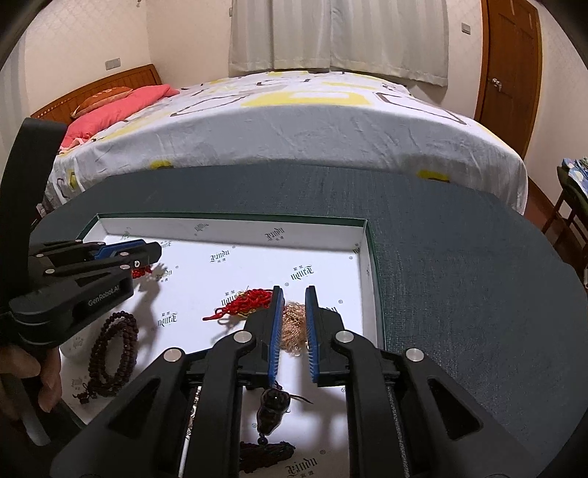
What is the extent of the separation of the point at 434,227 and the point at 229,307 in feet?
0.769

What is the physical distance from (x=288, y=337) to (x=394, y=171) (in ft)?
1.108

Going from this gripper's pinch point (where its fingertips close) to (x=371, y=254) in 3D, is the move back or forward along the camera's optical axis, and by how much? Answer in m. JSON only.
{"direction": "forward", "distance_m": 0.024}

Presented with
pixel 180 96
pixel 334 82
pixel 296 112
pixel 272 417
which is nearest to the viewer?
pixel 272 417

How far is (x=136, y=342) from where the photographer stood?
136mm

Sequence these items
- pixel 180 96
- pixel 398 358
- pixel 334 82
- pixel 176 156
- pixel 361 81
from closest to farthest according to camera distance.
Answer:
1. pixel 398 358
2. pixel 176 156
3. pixel 334 82
4. pixel 361 81
5. pixel 180 96

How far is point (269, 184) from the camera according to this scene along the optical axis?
326 millimetres

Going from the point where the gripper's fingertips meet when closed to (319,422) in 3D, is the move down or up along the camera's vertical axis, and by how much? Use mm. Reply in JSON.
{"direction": "down", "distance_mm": 74}

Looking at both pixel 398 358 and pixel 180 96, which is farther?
pixel 180 96

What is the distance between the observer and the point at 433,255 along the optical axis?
199mm

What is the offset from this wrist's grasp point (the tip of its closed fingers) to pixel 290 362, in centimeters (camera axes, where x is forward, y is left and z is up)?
(0.2, 0.4, -4.5)

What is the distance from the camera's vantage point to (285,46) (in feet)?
3.919

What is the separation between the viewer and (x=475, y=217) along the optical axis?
243 mm

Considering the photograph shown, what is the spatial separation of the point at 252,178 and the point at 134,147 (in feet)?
1.266

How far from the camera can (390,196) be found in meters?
0.285

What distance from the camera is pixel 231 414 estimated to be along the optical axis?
0.042 m

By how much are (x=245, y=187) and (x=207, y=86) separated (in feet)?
4.181

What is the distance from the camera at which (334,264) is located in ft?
0.614

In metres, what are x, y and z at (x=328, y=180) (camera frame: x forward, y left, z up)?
(0.324, -0.051, 0.083)

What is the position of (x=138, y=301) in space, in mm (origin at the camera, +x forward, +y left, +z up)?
(165, 142, -59)

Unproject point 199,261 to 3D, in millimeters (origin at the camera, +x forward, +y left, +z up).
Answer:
(197, 88, -23)

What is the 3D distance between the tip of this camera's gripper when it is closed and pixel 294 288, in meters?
0.044

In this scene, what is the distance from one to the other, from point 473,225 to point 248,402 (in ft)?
1.035

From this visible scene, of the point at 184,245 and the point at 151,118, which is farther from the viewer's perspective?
the point at 151,118

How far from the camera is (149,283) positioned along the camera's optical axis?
0.590 feet

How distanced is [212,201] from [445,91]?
1.936 m

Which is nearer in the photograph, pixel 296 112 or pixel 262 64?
pixel 296 112
